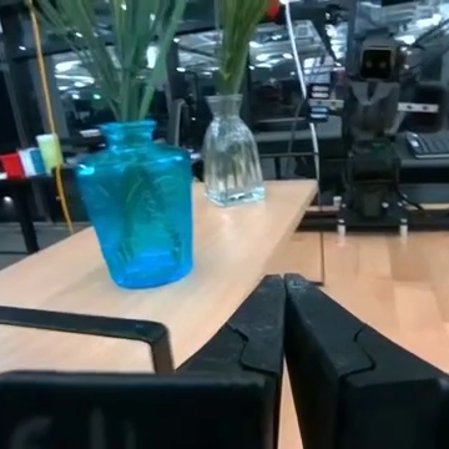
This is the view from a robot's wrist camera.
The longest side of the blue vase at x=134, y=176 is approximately 10.0cm.
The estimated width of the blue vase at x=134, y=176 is 6.3cm.
